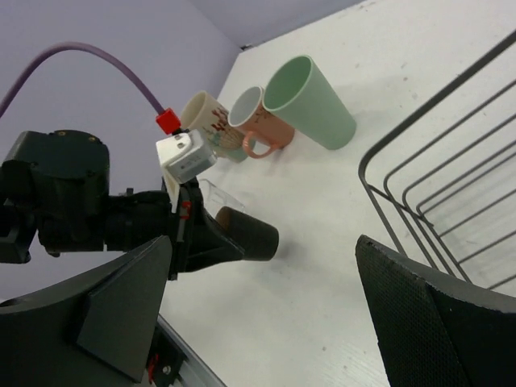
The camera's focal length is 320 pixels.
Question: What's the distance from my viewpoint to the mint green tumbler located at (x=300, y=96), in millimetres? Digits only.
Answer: 385

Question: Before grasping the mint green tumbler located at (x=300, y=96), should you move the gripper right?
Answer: yes

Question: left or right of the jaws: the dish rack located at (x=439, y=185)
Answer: right

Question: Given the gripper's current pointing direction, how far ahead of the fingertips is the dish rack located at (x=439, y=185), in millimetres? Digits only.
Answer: 151

